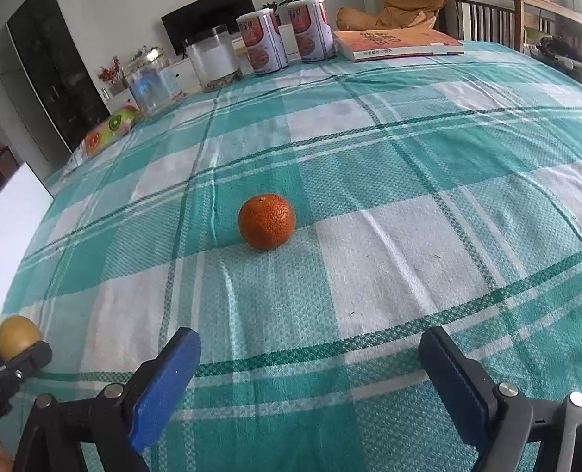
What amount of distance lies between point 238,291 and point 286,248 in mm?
36

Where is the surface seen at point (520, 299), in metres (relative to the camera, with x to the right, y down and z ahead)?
(0.109, 0.029, 0.101)

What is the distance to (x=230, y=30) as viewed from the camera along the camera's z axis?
215.5 cm

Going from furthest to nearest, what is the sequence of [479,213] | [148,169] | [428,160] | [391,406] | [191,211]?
[148,169], [191,211], [428,160], [479,213], [391,406]

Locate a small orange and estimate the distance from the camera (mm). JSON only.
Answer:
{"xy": [266, 221], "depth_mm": 150}

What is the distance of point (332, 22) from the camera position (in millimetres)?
2135

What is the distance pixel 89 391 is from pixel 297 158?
228 millimetres

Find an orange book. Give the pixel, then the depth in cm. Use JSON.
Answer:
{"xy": [392, 44], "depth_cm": 35.8}

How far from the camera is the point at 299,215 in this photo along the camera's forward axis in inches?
6.98

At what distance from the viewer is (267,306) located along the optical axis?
0.138 m

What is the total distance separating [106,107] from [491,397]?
3422 millimetres

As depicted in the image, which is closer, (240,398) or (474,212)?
(240,398)

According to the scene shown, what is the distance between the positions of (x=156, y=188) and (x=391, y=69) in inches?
13.17

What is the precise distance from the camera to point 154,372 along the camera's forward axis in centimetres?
7.8

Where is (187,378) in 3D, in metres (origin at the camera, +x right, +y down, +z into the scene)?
(-0.042, 0.056, 0.098)

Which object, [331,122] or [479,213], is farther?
[331,122]

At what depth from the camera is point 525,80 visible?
25.5cm

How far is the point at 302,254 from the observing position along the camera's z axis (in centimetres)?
15.5

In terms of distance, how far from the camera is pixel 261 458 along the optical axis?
8.9cm
